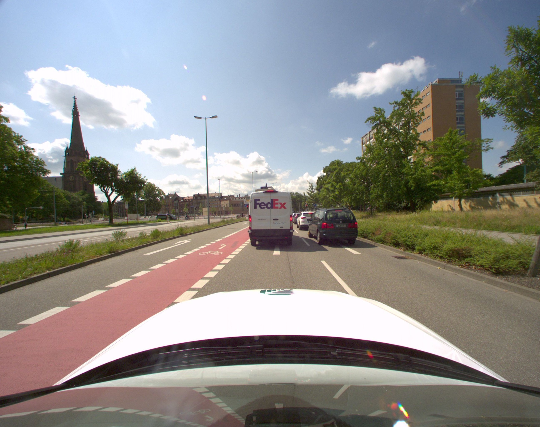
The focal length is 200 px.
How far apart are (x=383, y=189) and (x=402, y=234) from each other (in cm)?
2091

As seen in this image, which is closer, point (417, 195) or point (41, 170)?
point (417, 195)

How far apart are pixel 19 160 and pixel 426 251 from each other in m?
51.8

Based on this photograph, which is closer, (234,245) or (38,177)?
(234,245)

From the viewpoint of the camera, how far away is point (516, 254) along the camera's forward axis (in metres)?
4.66

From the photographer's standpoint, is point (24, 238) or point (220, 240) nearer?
point (220, 240)

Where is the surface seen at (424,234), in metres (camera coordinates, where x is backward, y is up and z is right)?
(-7.21, -0.79, 5.38)

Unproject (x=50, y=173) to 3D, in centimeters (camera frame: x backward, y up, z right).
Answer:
(-3593, 686, -3972)

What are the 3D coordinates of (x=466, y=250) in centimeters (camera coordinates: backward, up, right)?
(-534, -99, 510)

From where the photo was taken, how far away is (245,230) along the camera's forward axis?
18697 millimetres

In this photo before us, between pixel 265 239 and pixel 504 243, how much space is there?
7828 millimetres

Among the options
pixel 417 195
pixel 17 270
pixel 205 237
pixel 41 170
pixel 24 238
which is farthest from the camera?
pixel 41 170

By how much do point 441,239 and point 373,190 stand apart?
79.2 feet

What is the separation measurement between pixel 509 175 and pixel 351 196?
7183 cm

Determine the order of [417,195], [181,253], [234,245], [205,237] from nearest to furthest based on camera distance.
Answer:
[181,253], [234,245], [205,237], [417,195]

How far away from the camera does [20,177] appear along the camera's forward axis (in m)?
32.8

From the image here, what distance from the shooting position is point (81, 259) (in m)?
6.01

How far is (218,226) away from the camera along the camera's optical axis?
72.7ft

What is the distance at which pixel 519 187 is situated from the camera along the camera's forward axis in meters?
21.3

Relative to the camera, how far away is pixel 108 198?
33.3 m

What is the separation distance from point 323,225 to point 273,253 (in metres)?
2.80

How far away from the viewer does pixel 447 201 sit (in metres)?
29.8

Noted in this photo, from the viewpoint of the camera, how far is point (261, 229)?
8.76m
